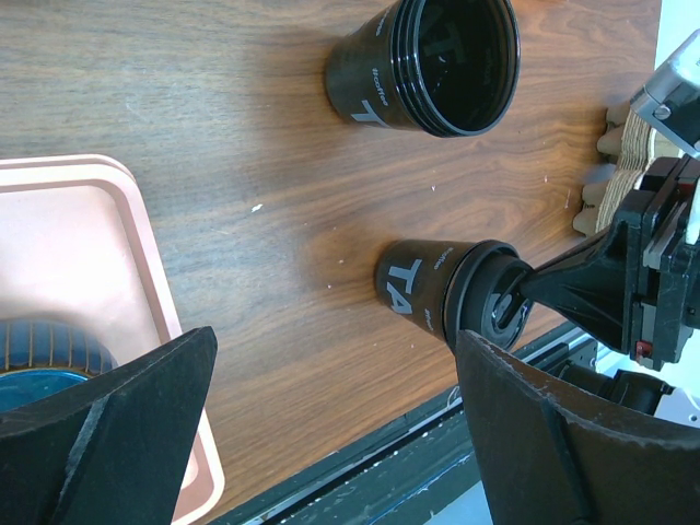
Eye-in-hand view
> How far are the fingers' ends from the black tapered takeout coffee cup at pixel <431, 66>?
Approximately 233 millimetres.
